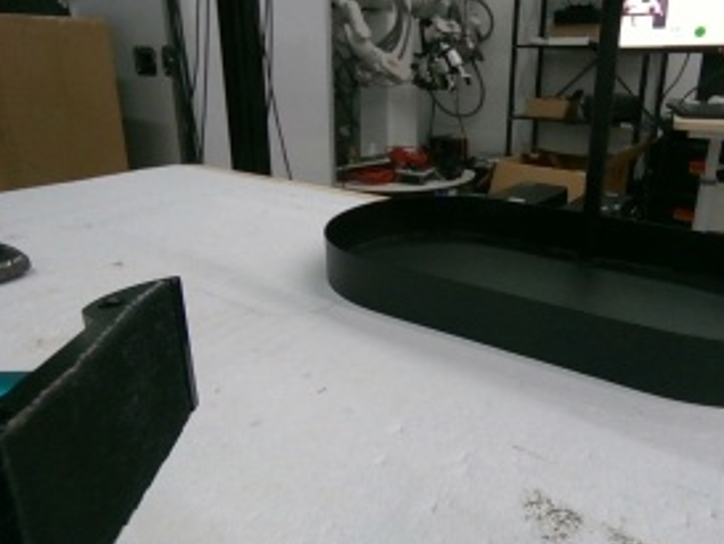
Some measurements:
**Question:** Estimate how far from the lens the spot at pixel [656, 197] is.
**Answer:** The spot at pixel [656, 197] lies at roughly 2.60 meters from the camera.

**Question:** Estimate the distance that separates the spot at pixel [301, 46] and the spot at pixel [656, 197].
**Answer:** distance from the spot at pixel [301, 46] to the spot at pixel [656, 197] is roughly 1.75 meters

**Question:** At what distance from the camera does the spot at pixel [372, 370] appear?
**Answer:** Seen from the camera, the spot at pixel [372, 370] lies at a depth of 0.26 meters.

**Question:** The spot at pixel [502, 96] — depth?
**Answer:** From the viewpoint of this photo, the spot at pixel [502, 96] is 3.56 meters away.

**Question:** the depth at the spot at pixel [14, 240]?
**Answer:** In camera coordinates, the spot at pixel [14, 240] has a depth of 0.46 meters.

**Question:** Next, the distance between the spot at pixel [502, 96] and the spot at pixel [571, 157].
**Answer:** Going straight from the spot at pixel [502, 96] to the spot at pixel [571, 157] covers 0.83 meters.

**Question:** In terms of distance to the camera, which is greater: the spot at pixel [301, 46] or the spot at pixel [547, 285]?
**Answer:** Given the spot at pixel [301, 46] and the spot at pixel [547, 285], the farther one from the lens is the spot at pixel [301, 46].

